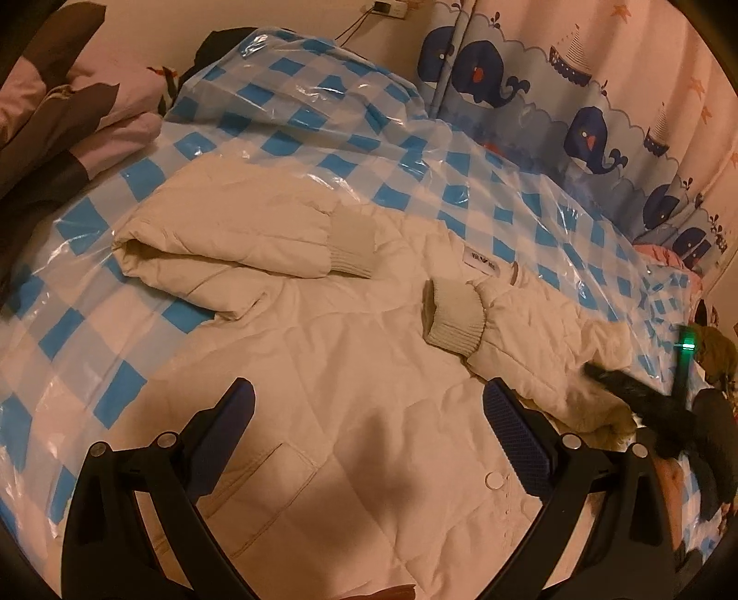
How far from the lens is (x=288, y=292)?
0.832ft

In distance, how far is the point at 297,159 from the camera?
424 millimetres

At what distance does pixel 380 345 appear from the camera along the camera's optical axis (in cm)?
24.2

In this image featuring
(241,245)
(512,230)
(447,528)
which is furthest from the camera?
(512,230)

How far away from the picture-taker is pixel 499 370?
0.231 m

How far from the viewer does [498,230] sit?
0.497m

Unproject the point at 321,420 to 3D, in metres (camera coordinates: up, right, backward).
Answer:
(-0.079, -0.030, -0.180)

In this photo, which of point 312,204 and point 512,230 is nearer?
point 312,204

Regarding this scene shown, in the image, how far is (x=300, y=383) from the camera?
0.196m

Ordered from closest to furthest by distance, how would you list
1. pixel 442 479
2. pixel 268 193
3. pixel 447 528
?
pixel 447 528 < pixel 442 479 < pixel 268 193

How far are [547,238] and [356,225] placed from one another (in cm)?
44.0

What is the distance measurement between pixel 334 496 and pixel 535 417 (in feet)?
0.419

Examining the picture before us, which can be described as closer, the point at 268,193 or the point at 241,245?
the point at 241,245

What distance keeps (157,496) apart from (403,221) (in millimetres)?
396

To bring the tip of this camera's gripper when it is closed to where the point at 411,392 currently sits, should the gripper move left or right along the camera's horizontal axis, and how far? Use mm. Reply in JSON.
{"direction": "right", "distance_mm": 37}

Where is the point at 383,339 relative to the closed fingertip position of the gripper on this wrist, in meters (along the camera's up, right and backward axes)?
(0.003, 0.016, -0.117)

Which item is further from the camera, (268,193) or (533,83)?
(533,83)

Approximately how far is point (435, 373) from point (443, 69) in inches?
33.53

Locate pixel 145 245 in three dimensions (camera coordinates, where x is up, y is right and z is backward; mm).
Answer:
(53, -204, -202)

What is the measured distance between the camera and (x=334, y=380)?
0.671ft

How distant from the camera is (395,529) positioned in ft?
0.443

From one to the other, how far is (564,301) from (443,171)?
352mm

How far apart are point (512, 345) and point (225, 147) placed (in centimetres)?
49.1

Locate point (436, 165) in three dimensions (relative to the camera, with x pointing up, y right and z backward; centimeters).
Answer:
(28.9, 14.8, -53.9)

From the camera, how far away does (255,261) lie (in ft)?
0.790

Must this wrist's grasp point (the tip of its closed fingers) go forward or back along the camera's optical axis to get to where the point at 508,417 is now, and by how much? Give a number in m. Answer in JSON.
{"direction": "back", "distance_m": 0.042}

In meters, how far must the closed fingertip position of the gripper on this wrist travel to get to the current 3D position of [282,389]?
0.086
